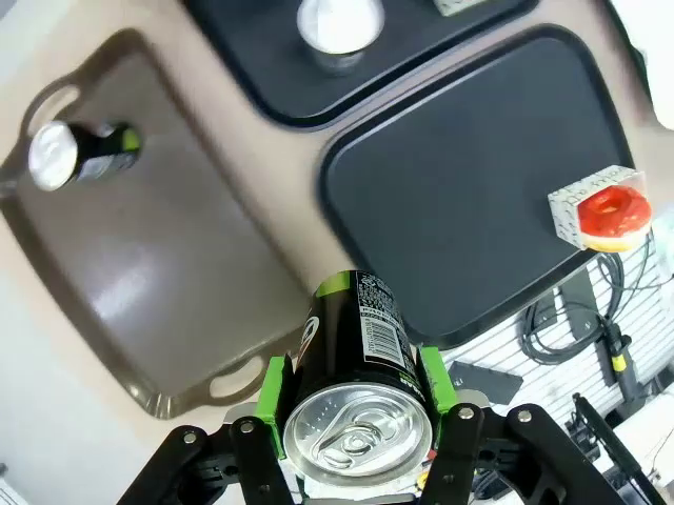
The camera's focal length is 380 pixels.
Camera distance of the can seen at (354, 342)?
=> 13.3 centimetres.
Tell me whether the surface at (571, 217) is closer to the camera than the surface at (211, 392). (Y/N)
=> Y.
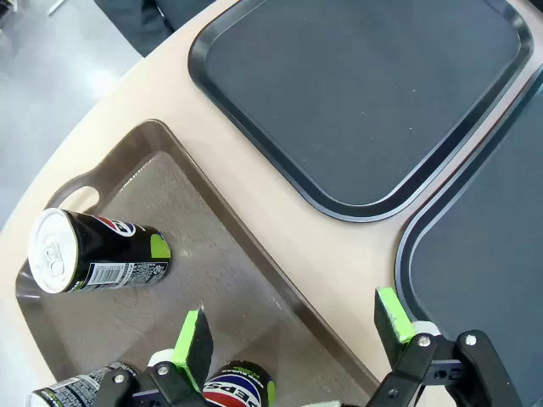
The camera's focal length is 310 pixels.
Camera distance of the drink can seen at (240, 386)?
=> 18.7 centimetres.
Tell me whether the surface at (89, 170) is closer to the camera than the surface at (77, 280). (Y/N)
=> N.
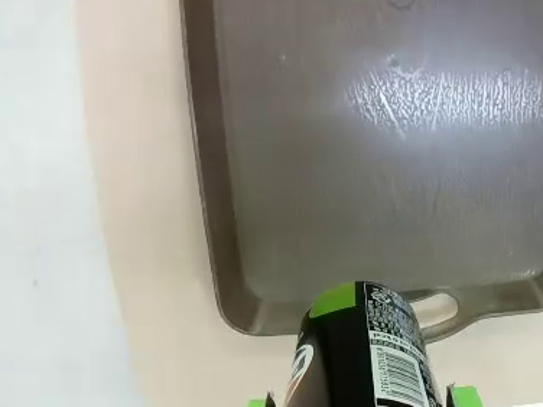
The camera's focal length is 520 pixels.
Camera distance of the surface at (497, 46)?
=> 35.3 centimetres.
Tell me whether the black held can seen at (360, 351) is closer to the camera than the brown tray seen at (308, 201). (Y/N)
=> Y.
